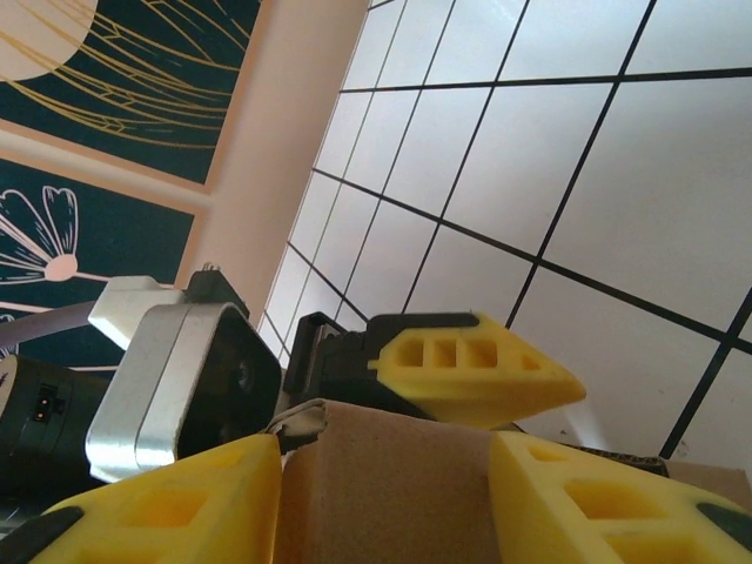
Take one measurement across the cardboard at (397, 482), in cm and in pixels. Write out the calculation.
Real size ≈ 3.9 cm
Edges: (283, 482), (487, 482)
Size in the image = 487 - 283 = 204 px
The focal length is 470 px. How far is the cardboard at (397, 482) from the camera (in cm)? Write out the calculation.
Distance = focal length · real size / size in the image = 470 · 3.9 / 204 = 9.0 cm
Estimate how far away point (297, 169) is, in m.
0.63
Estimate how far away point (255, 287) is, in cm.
69.1
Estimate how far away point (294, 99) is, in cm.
62.2
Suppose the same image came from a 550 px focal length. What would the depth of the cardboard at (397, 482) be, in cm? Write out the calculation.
Distance = focal length · real size / size in the image = 550 · 3.9 / 204 = 10.5 cm
